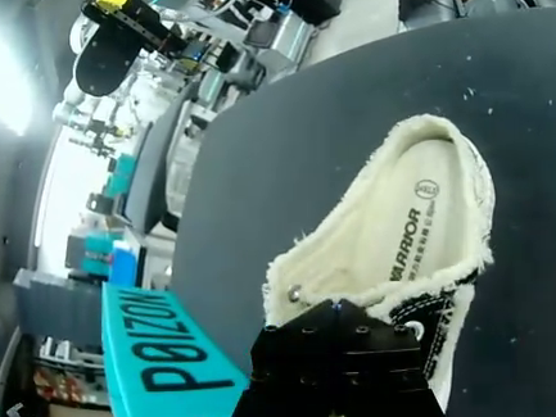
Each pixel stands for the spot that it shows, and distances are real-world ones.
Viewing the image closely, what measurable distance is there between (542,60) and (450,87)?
8.7 cm

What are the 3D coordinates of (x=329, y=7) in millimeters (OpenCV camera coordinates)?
(301, -1528, 1621)

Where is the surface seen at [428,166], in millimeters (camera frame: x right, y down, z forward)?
(81, -23, 130)

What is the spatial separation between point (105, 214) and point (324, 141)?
4617 mm

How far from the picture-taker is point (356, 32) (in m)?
1.432

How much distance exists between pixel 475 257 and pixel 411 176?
2.61 inches

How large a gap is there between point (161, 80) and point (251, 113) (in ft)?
11.658

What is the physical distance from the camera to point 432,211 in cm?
12.0

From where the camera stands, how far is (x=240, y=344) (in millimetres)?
305

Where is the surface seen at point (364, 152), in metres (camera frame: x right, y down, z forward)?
(0.075, -0.050, 0.227)

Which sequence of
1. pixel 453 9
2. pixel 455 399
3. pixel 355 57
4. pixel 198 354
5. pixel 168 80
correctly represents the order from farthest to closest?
pixel 168 80
pixel 453 9
pixel 198 354
pixel 355 57
pixel 455 399

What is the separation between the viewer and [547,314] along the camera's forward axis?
86 millimetres

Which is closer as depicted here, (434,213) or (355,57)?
(434,213)

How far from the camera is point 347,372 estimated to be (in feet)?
0.224

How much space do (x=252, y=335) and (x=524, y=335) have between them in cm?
26.9

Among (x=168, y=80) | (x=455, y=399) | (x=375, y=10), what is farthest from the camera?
(x=168, y=80)

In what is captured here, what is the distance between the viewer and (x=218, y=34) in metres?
1.771

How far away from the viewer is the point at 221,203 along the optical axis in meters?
0.428

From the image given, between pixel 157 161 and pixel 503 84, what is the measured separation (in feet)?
4.083

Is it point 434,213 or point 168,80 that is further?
point 168,80

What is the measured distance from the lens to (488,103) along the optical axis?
142 millimetres

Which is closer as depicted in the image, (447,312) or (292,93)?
(447,312)

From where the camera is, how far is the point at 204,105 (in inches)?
113.47
